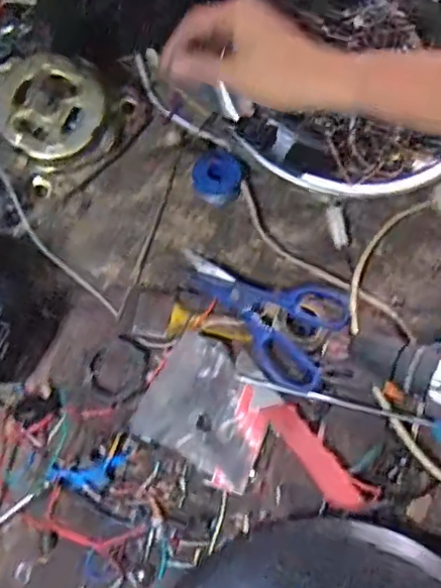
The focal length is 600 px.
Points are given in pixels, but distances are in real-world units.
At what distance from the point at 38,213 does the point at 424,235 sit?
0.423m

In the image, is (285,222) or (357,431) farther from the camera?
(285,222)

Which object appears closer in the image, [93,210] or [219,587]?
[219,587]

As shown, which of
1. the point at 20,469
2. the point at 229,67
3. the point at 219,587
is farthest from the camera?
the point at 20,469

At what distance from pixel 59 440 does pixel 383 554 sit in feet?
0.991

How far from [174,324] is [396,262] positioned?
24.9cm

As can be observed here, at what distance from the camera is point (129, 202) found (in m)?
0.675

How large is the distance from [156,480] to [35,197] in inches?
12.78

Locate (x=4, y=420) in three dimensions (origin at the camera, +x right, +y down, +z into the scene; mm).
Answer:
(-207, 119, 591)

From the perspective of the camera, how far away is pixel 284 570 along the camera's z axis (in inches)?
20.57

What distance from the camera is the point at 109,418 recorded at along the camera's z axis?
58.7cm

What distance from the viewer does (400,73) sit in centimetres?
37.3

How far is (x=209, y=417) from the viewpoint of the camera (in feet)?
1.851

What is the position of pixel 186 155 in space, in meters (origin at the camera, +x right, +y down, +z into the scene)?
(-0.039, -0.156, 0.660)

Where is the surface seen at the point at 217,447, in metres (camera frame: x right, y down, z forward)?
(-0.003, 0.137, 0.559)

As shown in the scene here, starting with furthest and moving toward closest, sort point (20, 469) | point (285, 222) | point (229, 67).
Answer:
point (285, 222)
point (20, 469)
point (229, 67)

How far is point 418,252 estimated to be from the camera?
0.644m

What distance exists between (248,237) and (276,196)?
0.208ft

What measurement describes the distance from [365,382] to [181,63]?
0.343 meters

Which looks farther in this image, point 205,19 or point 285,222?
point 285,222

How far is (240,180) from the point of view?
0.645 m

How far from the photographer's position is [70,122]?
607 mm

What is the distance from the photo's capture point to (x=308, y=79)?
0.395m
